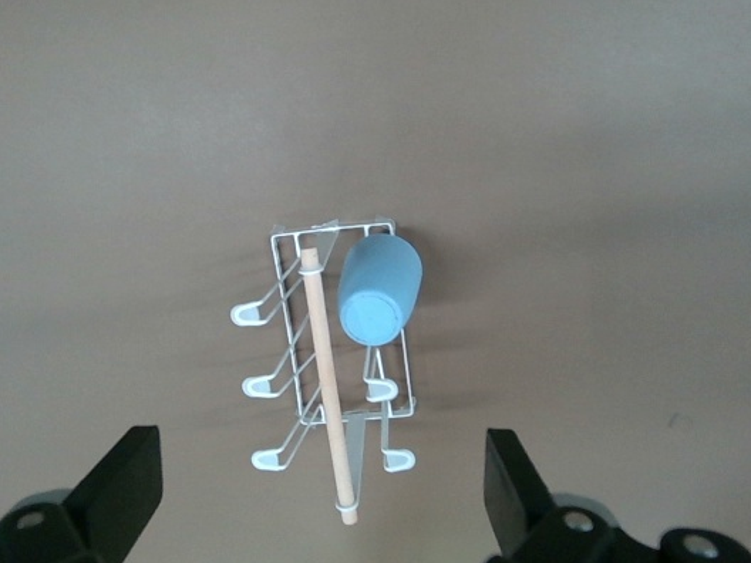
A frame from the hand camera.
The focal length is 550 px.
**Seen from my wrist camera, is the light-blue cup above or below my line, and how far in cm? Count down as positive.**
-2.1

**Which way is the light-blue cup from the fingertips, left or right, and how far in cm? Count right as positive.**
+3.3

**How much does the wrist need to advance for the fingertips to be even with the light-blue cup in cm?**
32.3

